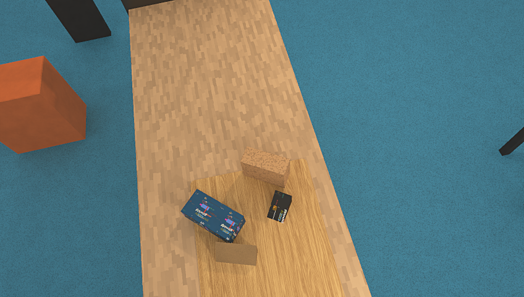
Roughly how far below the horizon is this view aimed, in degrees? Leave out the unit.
61
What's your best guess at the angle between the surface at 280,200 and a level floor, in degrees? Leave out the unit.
30
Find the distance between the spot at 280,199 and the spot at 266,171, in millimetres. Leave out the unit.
90
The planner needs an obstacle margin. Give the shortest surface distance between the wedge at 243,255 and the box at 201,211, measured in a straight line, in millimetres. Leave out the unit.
6
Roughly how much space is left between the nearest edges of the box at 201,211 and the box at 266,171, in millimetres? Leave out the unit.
115
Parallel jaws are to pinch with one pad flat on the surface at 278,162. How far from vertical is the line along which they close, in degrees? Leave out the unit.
0
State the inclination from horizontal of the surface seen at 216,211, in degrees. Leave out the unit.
0
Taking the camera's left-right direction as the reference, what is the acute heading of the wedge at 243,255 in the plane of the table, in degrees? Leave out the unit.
6
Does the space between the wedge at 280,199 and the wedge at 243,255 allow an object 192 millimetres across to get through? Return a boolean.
false
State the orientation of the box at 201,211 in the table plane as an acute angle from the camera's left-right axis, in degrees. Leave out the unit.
31
